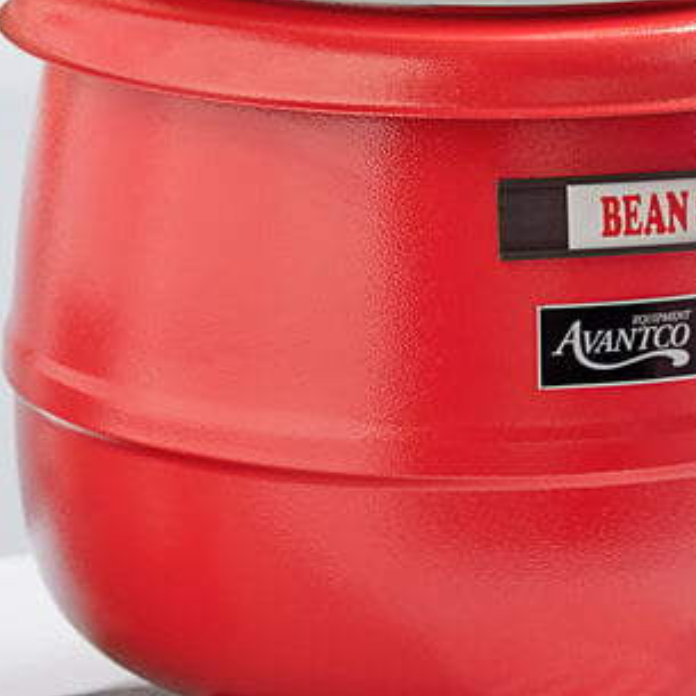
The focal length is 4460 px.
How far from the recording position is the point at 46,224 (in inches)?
65.9

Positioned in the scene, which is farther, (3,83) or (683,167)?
(3,83)

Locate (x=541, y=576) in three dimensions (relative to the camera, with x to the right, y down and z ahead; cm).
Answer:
(7, 8, 156)

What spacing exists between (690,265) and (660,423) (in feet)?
0.18

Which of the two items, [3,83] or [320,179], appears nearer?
[320,179]

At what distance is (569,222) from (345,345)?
9 centimetres

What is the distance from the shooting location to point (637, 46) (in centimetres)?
149

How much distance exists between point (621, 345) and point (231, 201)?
0.14 meters

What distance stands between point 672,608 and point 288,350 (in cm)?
17

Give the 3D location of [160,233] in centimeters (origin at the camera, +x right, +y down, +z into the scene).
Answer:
(-7, -4, 157)

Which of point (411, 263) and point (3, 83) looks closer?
point (411, 263)

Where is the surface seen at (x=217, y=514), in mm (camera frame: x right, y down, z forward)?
(-46, 59, 1587)

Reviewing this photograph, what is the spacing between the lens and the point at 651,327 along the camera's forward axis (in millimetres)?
1527

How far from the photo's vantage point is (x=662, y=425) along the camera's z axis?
1543 millimetres

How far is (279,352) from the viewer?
1.54 m

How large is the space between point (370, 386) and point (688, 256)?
0.12 metres

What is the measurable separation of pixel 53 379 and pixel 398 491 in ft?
0.56

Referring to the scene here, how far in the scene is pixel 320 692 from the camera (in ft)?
5.31

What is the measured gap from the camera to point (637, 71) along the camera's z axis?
149 cm

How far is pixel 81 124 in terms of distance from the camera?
5.34ft

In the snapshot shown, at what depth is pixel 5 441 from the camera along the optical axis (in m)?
3.38
